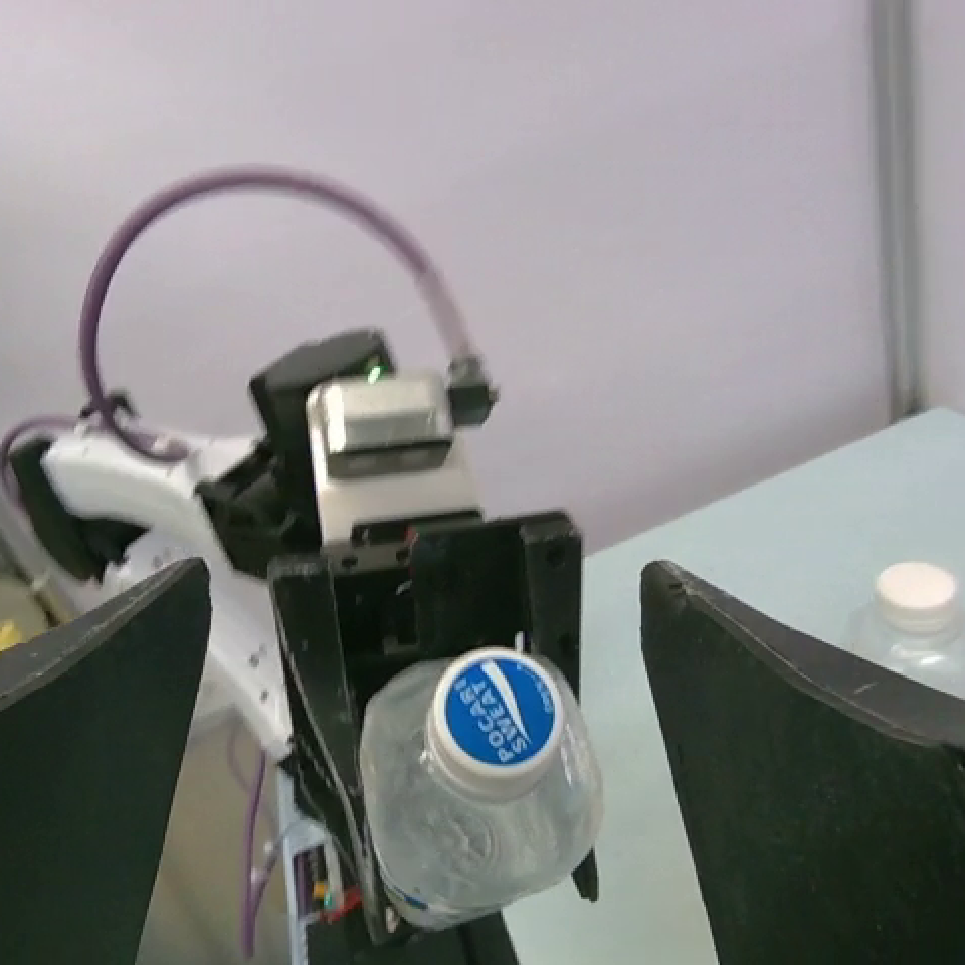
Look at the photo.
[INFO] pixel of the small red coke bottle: not visible
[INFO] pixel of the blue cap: column 495, row 724
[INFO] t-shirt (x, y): can't see any t-shirt
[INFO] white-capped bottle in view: yes
